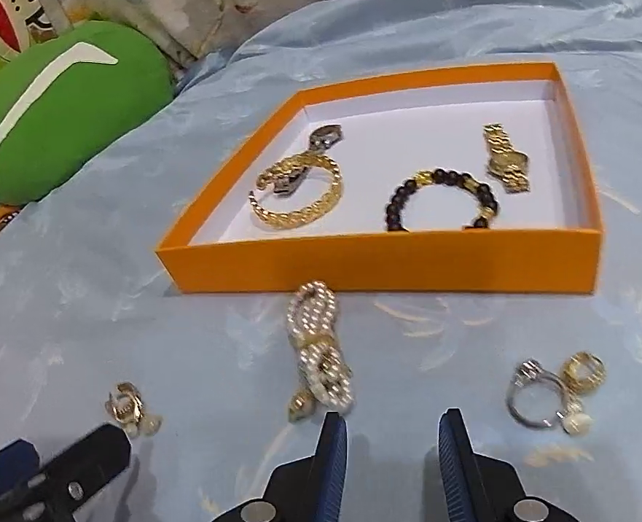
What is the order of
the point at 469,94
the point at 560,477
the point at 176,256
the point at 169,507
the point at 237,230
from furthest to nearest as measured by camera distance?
1. the point at 469,94
2. the point at 237,230
3. the point at 176,256
4. the point at 169,507
5. the point at 560,477

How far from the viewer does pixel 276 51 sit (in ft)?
1.758

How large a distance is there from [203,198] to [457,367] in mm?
178

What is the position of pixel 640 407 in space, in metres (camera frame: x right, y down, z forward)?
(0.102, 0.045, 0.112)

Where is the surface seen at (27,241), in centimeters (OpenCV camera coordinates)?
(-34.2, -3.3, 44.3)

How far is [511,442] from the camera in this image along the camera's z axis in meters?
0.122

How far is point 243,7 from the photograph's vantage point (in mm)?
572

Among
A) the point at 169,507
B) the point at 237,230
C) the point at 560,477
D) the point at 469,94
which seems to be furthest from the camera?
the point at 469,94

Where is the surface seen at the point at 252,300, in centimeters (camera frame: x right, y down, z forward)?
(-3.3, 1.8, 21.6)

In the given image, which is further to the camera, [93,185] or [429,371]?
[93,185]

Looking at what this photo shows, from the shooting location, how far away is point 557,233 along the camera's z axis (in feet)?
0.467

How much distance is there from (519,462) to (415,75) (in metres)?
0.288

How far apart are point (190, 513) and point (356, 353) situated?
8.8 centimetres

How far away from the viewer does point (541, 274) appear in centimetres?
15.6

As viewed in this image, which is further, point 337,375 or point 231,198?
point 231,198

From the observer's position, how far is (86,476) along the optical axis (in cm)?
12.2

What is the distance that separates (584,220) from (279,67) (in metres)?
0.433

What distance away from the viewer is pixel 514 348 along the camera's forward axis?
14.9 cm

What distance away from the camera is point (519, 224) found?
198mm

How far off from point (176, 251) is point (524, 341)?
0.165 m

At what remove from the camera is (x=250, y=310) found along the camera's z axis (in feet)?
0.694

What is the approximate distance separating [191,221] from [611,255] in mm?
216

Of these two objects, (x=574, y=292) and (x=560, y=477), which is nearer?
(x=560, y=477)
